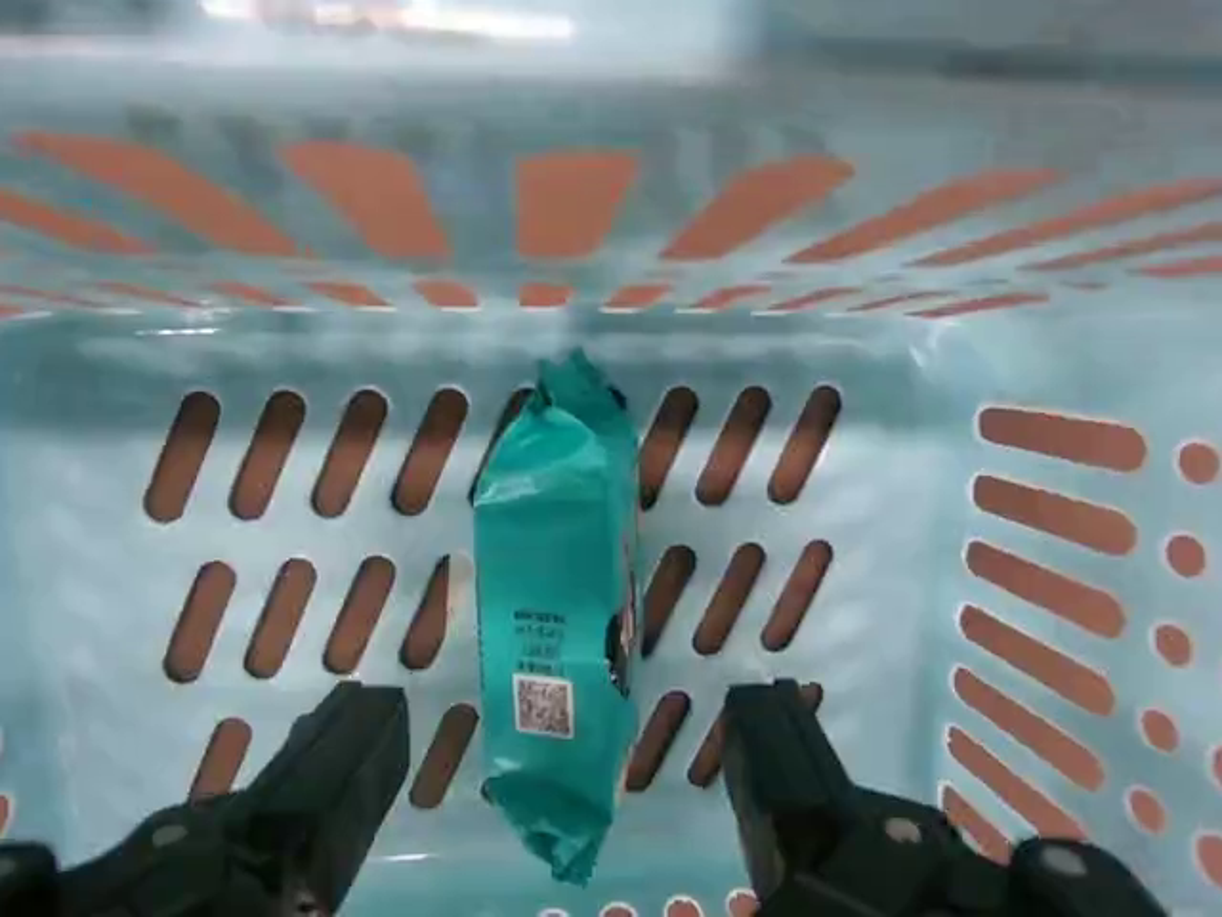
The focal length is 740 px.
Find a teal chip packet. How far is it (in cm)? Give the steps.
Pixel: (558, 633)
Edge pixels: (551, 362), (562, 880)
Size in the image = √((562 - 551)² + (880 - 362)²) = 518 px
Physical size ≈ 12.5 cm
Distance from the camera = focal length · physical size / size in the image = 740 · 12.5 / 518 = 17.9 cm
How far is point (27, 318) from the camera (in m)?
0.18
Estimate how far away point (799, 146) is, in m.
0.06
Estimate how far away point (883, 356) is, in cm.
21.7
